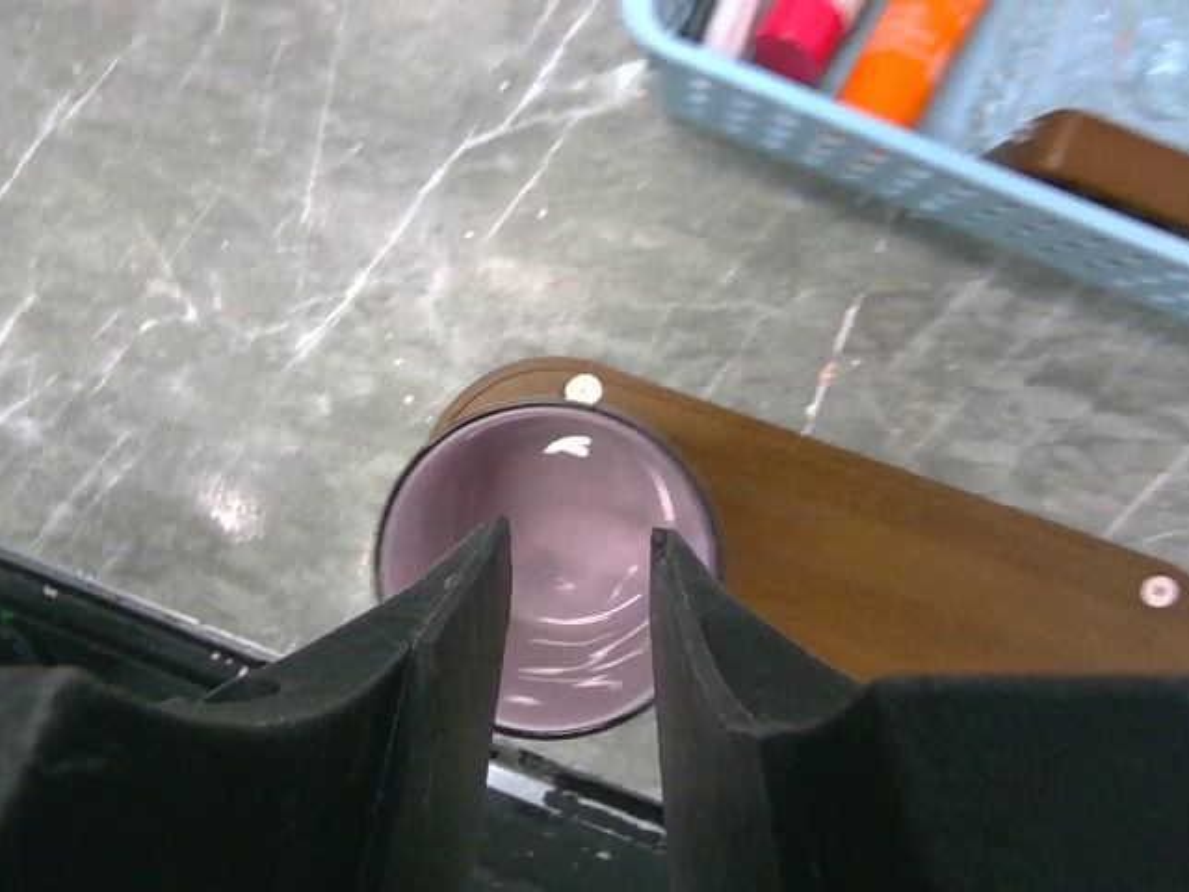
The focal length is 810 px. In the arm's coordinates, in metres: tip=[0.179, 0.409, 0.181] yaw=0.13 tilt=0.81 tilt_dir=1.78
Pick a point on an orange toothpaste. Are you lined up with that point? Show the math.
Orange toothpaste: at (879, 84)
Spot straight below the gripper: (614, 488)
Gap right in the image ≈ 0.085 m
Gap up in the image ≈ 0.131 m
Image right, in the arm's axes = (cos(yaw), sin(yaw)) = (cos(0.13), sin(0.13)) = (0.992, 0.130)
Image up, in the arm's axes = (-sin(yaw), cos(yaw)) = (-0.130, 0.992)
Move = gap right × image right + gap up × image up = 0.085 × (0.992, 0.130) + 0.131 × (-0.130, 0.992) = (0.067, 0.141) m
Target = tip + move = (0.179, 0.409) + (0.067, 0.141) = (0.246, 0.550) m
Distance to move = √(0.067² + 0.141²) = 0.156 m
Lined up (within 0.02 m)? 0.156 ≥ 0.02, so no
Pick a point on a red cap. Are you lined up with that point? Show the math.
Red cap: at (786, 47)
Spot straight below the gripper: (614, 488)
Gap right in the image ≈ 0.054 m
Gap up in the image ≈ 0.146 m
Image right, in the arm's axes = (cos(yaw), sin(yaw)) = (cos(0.13), sin(0.13)) = (0.992, 0.130)
Image up, in the arm's axes = (-sin(yaw), cos(yaw)) = (-0.130, 0.992)
Move = gap right × image right + gap up × image up = 0.054 × (0.992, 0.130) + 0.146 × (-0.130, 0.992) = (0.035, 0.152) m
Target = tip + move = (0.179, 0.409) + (0.035, 0.152) = (0.214, 0.561) m
Distance to move = √(0.035² + 0.152²) = 0.156 m
Lined up (within 0.02 m)? 0.156 ≥ 0.02, so no
